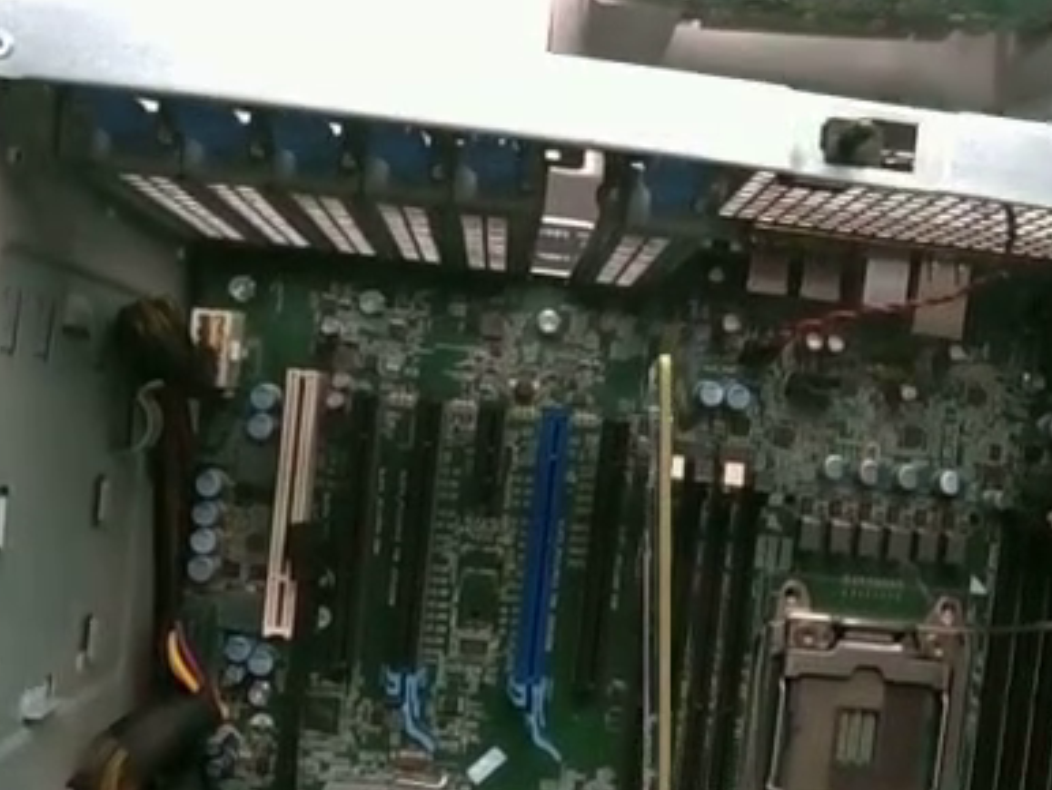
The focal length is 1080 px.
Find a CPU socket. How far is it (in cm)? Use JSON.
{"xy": [862, 731], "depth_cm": 37.1}
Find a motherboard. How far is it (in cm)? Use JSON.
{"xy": [546, 551], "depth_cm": 35.5}
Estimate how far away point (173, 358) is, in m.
0.284
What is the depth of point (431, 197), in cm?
24.8
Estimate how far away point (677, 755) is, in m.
0.364
